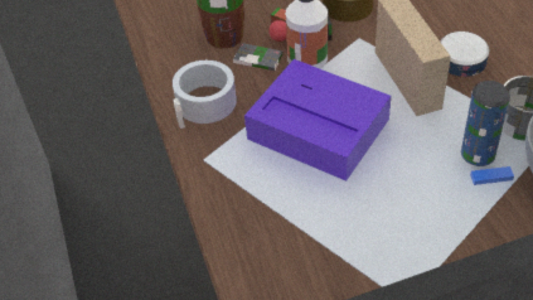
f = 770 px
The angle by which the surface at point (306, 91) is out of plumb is 89°.
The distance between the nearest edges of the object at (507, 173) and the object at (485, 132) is 11 mm.
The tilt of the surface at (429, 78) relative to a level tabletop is 90°.
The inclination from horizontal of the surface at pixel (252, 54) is 0°.
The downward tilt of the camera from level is 48°.
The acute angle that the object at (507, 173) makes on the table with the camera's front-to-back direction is 88°.
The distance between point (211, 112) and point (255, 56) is 160 mm.
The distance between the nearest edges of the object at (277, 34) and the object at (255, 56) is 22 mm.
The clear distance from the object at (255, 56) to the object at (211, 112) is 53 mm.
